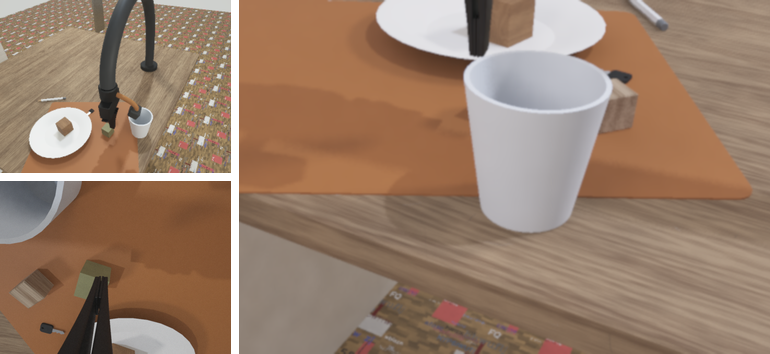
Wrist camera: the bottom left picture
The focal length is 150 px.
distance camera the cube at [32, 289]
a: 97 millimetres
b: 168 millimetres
b: 168 millimetres
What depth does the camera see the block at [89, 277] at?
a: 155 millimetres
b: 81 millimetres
a: 155 millimetres
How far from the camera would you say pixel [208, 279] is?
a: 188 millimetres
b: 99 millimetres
a: 188 millimetres
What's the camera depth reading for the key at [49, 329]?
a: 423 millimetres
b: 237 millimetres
b: 237 millimetres
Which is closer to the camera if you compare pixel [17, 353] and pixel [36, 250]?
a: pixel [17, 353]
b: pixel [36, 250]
b: pixel [36, 250]
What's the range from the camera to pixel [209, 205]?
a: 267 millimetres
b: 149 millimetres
b: 149 millimetres
